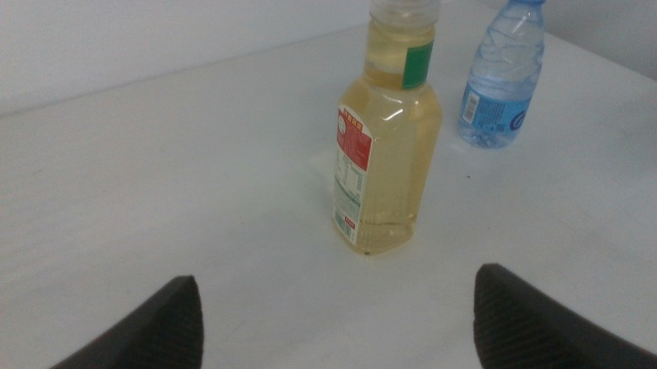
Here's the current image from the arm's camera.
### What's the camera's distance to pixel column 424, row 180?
35.9 centimetres

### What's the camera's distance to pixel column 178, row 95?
57.5 centimetres

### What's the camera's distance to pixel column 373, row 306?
34.8 centimetres

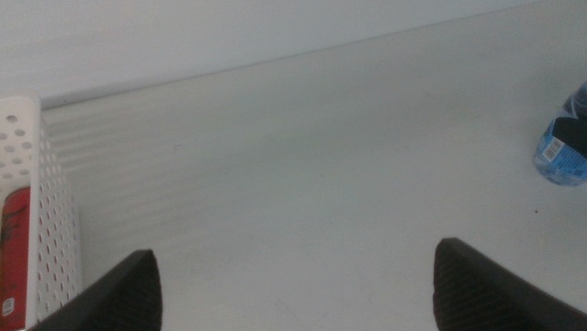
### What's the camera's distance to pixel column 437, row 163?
54.0 centimetres

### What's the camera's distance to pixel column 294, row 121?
58.7 centimetres

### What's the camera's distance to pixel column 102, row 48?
56.4 centimetres

